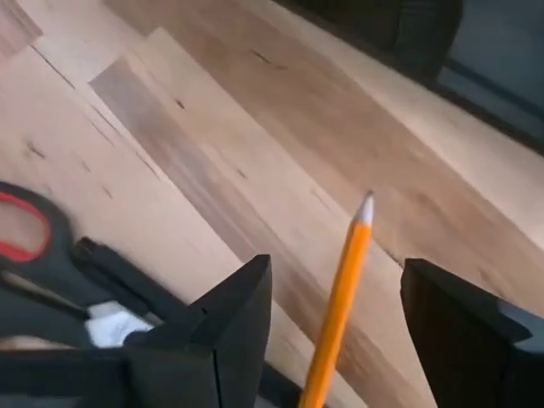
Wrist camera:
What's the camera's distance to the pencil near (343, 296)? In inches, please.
Approximately 5.0 in.
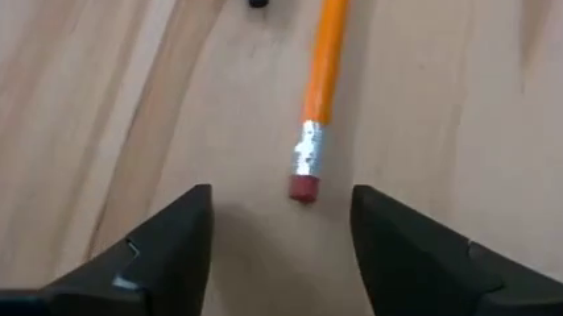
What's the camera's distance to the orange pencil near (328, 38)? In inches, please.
Approximately 4.8 in.
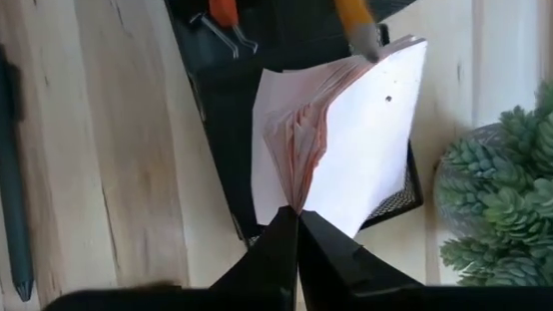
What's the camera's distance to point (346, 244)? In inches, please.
Approximately 3.0 in.
